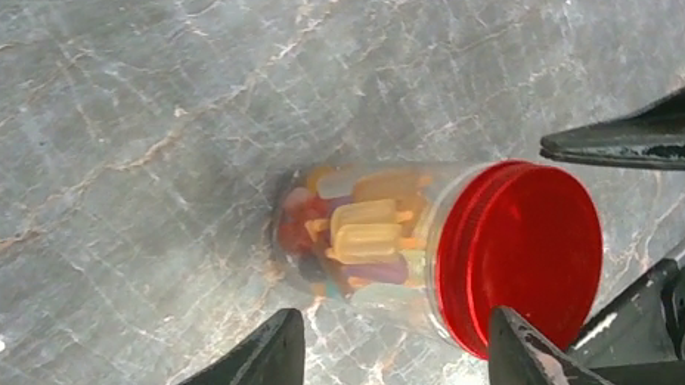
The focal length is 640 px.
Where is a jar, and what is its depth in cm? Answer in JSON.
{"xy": [431, 244], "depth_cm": 18.7}
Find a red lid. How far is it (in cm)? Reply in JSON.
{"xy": [518, 258], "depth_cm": 18.8}
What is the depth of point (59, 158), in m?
0.225
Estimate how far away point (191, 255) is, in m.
0.257
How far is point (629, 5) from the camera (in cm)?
41.1
